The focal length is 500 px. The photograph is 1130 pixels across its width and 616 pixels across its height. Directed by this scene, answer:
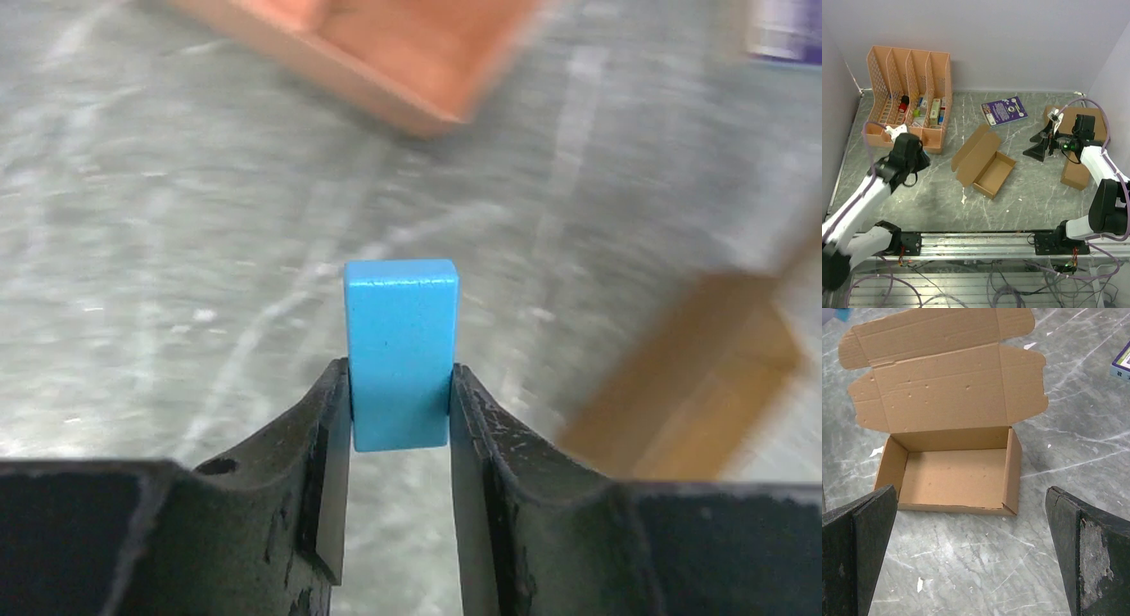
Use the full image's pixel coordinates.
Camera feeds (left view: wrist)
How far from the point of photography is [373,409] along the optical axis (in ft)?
0.47

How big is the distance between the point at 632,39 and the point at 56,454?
16.61 inches

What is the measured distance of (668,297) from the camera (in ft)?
1.24

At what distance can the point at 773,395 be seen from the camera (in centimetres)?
36.5

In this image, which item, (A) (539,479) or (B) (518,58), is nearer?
(A) (539,479)

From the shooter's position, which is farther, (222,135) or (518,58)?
(518,58)

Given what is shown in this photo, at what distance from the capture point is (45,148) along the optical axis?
0.22 meters

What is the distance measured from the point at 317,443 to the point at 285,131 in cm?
21.0

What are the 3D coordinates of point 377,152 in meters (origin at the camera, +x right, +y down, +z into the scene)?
(-0.018, -0.089, 0.279)

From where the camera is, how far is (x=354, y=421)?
14.5cm

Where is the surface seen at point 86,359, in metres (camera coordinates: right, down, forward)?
(-0.153, 0.022, 0.236)

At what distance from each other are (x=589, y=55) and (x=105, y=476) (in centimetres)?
37.2

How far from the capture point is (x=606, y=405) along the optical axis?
1.152 ft

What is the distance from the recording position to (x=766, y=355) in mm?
381

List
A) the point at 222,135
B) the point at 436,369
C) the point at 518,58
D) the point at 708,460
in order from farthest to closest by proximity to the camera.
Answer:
the point at 708,460, the point at 518,58, the point at 222,135, the point at 436,369

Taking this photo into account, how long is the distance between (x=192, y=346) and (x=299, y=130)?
4.89 inches

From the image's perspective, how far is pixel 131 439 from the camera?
0.809 feet

